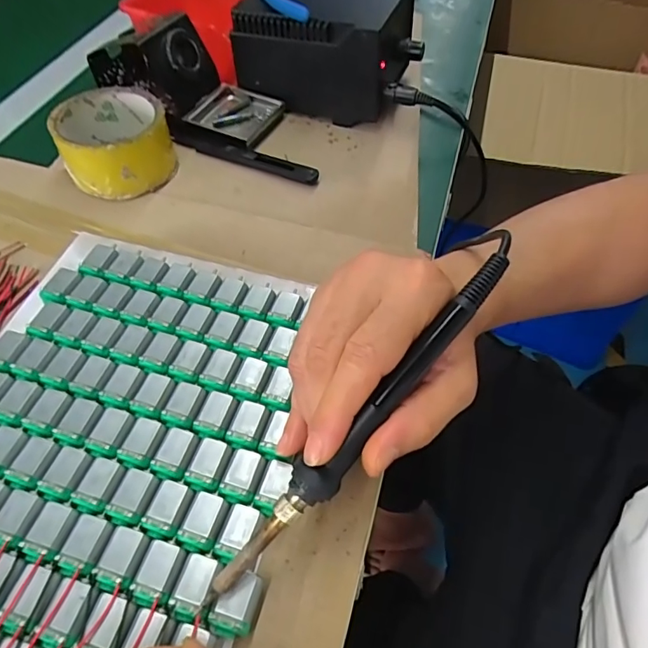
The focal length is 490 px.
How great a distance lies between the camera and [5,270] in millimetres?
342

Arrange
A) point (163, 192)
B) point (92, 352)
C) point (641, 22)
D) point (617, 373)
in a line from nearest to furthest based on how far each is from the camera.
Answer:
point (92, 352) < point (163, 192) < point (641, 22) < point (617, 373)

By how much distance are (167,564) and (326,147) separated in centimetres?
35.2

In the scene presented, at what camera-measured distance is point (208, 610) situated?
216 mm

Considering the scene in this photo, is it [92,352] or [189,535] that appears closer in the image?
[189,535]

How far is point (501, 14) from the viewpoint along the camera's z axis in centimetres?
109.5

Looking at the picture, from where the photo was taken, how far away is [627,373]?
1.18m

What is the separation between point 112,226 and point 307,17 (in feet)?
0.73

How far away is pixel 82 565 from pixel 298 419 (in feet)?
0.39

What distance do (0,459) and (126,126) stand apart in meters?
0.29

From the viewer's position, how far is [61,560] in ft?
0.74

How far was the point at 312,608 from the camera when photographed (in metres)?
0.23

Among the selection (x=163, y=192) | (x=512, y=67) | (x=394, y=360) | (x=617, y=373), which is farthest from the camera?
(x=617, y=373)

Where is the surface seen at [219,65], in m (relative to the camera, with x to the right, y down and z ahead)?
(-0.096, -0.239, 0.452)

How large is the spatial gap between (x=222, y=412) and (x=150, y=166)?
21.8 cm

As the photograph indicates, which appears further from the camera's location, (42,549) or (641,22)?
(641,22)

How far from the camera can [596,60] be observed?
3.838 ft

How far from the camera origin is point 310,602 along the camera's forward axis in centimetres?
23.2

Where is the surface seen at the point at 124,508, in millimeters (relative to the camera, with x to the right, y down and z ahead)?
(-98, 91, 240)

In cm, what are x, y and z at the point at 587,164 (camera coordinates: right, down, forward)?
(45.1, -27.4, 84.0)

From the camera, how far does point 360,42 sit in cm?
38.8

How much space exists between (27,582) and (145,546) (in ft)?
0.17

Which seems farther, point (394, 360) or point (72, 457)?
point (72, 457)
